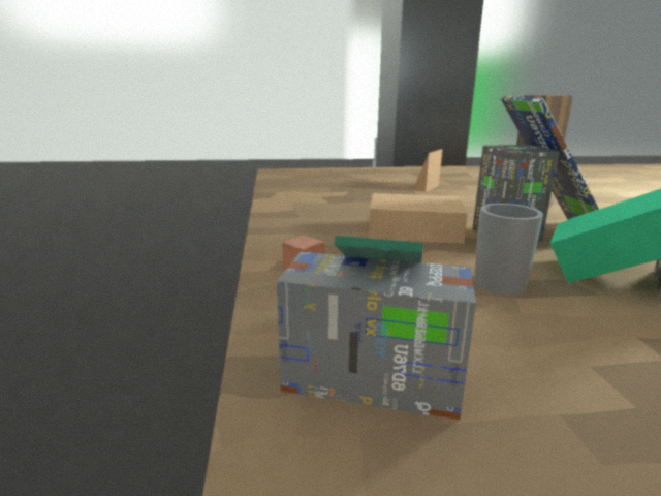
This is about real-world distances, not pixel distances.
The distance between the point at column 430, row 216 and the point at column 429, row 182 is 28 centimetres.
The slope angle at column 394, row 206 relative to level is 2 deg.
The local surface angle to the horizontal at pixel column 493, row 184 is 90 deg.
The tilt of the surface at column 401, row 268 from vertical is 90 deg.
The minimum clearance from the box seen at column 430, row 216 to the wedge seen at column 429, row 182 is 19 centimetres.
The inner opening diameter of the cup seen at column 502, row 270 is 5 centimetres.
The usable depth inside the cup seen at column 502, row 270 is 7 centimetres.
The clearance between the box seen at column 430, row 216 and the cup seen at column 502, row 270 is 8 centimetres.
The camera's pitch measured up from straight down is 69 deg.
